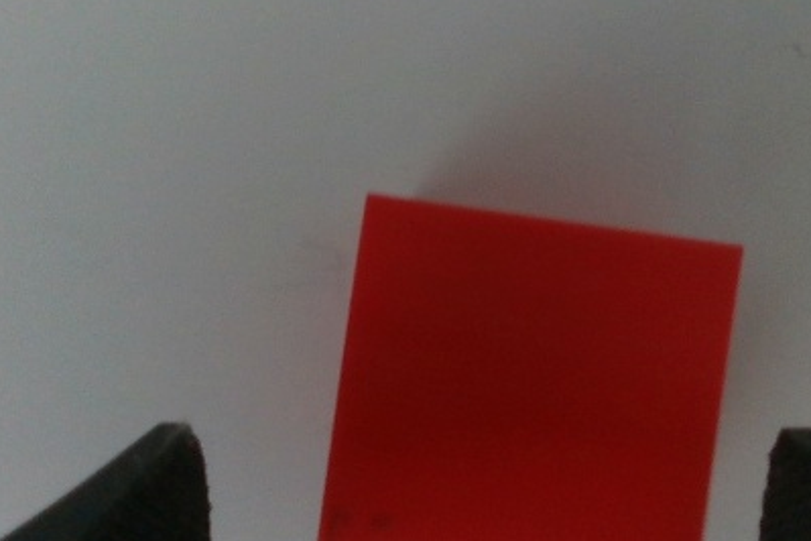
How far does the camera sit from the red cube at (531, 375)? 13.9 cm
Which way and how far, horizontally and vertically, to line the fingers up with the red cube at (531, 375)? 0.8 cm right, then 0.4 cm up
